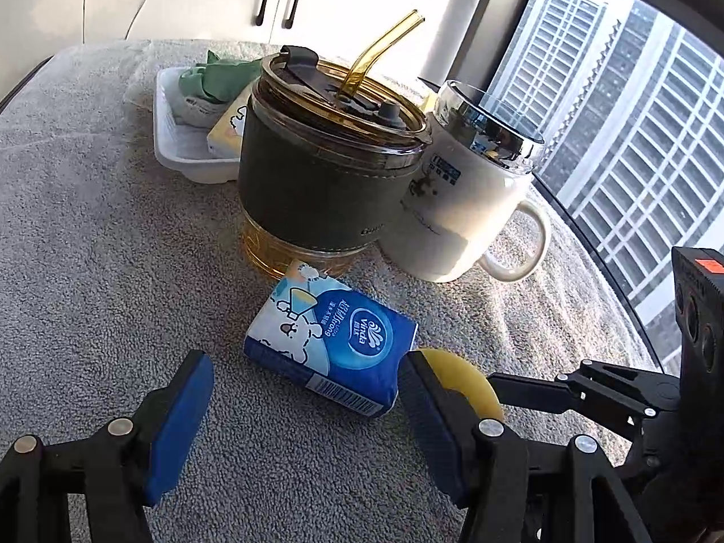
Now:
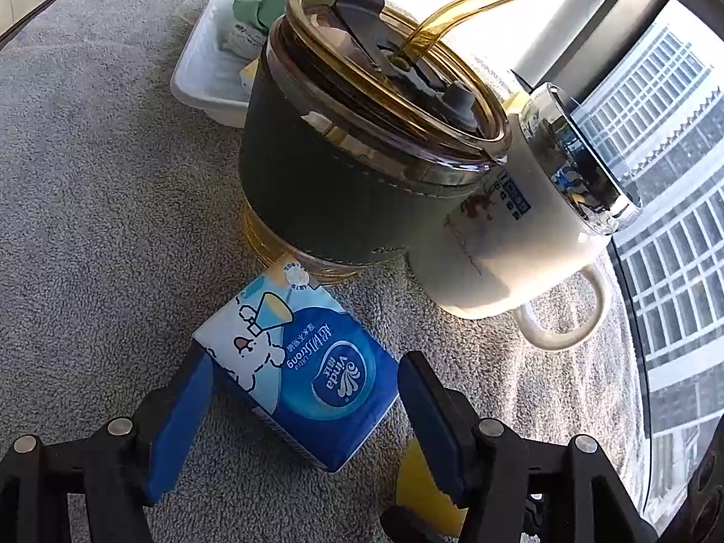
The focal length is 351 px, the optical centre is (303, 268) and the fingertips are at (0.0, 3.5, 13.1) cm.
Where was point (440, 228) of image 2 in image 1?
[401, 212]
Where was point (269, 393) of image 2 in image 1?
[320, 359]
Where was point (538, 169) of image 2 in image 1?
[458, 144]
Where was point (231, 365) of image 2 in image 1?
[284, 347]
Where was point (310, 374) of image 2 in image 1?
[345, 337]
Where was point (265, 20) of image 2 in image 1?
[212, 90]
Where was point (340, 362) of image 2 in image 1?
[363, 323]
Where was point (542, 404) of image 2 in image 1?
[531, 329]
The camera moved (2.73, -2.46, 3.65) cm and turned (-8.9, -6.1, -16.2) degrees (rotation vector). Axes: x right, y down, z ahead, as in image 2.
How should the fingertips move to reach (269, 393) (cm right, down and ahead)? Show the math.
Same point in image 1: (320, 359)
Lens distortion: small
Corrected for the turn = (320, 359) rotated by (8.9, 6.1, 16.2) degrees = (338, 310)
Shift in y = 310 - 393 = -83 px
Pixels from centre = 310 - 268 = 42 px
Depth = (focal length * move down - pixels from centre * move ahead) / shift = (351 * (-2.46) - 42 * 3.65) / (-83) = (-863.46 - 153.3) / (-83) = -1016.76 / (-83) = 12.3 cm
Right of the camera ≈ -1.2 cm
Down from the camera ≈ 4.6 cm
Offset = (right, down, depth) - fingertips = (-1.2, 4.6, 12.3) - (0.0, 3.5, 13.1) = (-1.2, 1.1, -0.8) cm
Between the fingers? yes
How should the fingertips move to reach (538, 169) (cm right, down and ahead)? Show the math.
Same point in image 1: (458, 144)
Lens distortion: too large to triangulate
Depth by eye ≈ 11.4 cm
Right of the camera ≈ 9.5 cm
Down from the camera ≈ -4.0 cm
Offset = (right, down, depth) - fingertips = (9.5, -4.0, 11.4) - (0.0, 3.5, 13.1) = (9.5, -7.5, -1.7) cm
Between the fingers? no
